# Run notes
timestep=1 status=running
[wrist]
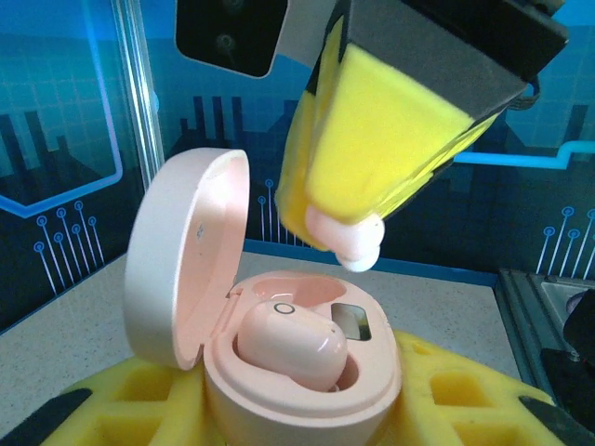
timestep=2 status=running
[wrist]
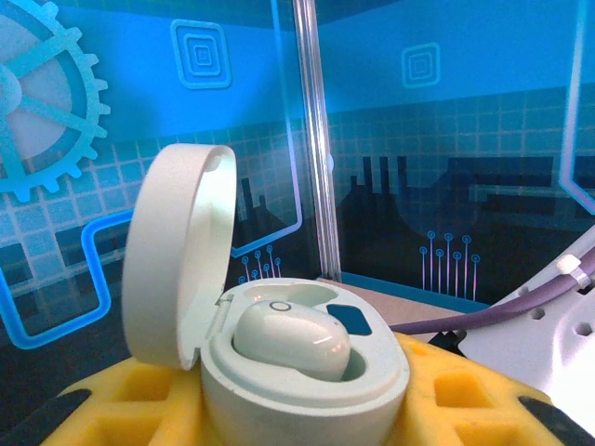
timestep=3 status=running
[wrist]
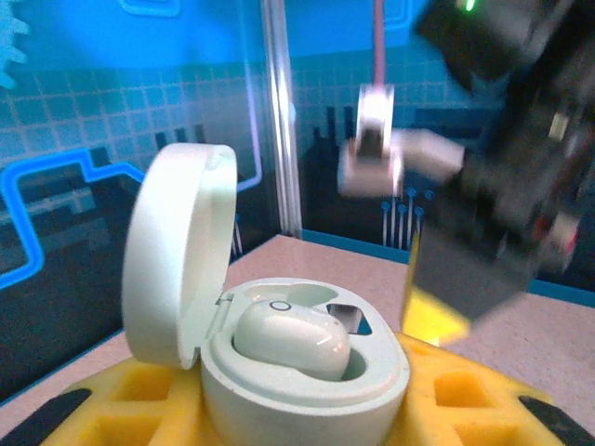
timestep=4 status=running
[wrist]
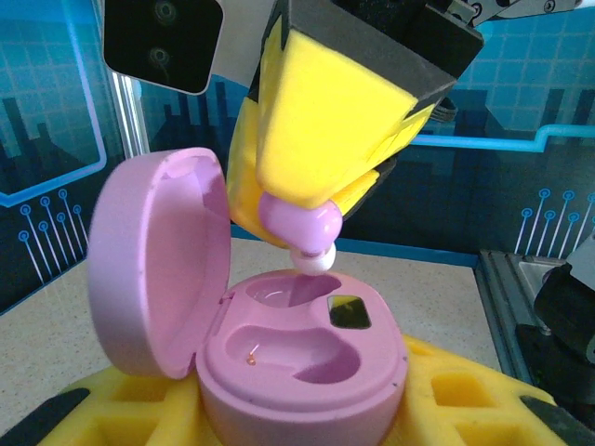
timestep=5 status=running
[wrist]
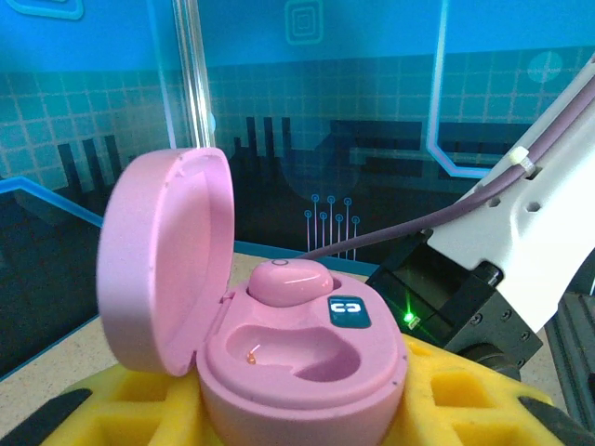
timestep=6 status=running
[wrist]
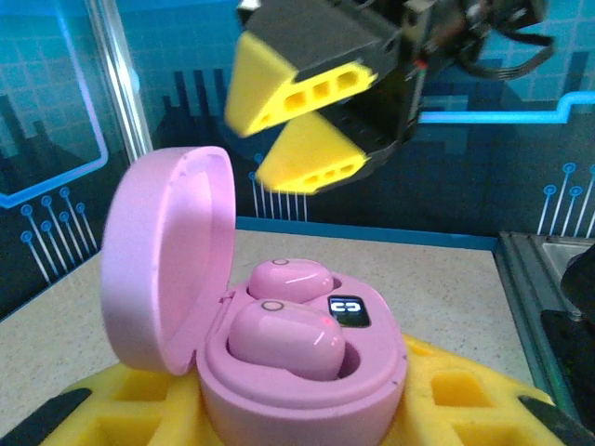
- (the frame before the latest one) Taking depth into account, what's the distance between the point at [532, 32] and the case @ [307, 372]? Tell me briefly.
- Close to 66.2 cm.
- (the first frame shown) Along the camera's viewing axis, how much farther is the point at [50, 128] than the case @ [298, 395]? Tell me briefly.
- Just about 52.9 cm.
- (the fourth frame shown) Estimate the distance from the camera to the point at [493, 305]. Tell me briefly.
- Close to 54.3 cm.
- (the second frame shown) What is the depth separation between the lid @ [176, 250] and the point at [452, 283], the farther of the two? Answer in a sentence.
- It's 73.0 cm farther away.
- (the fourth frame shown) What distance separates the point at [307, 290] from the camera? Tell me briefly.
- Looks like 9.4 cm.
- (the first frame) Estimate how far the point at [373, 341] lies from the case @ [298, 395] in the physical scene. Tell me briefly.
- 2.2 cm
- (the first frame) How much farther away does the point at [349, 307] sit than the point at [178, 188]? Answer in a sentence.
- Depth difference is 3.1 cm.
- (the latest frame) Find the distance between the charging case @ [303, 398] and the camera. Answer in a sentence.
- It's about 5.1 cm away.
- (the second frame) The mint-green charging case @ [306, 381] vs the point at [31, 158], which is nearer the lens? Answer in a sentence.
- The closer one is the mint-green charging case @ [306, 381].
